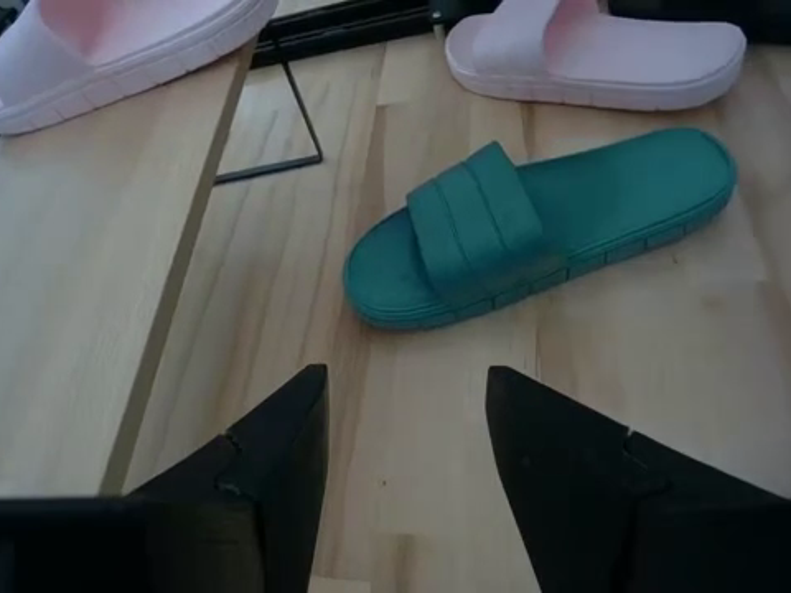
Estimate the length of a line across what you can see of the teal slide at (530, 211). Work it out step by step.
Real size ≈ 26.3 cm
Edge pixels: (345, 282), (718, 140)
Size in the image = sqrt((718 - 345)^2 + (282 - 140)^2) = 399 px
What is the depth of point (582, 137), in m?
0.427
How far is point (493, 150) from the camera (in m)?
0.359
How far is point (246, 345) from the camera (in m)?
0.399
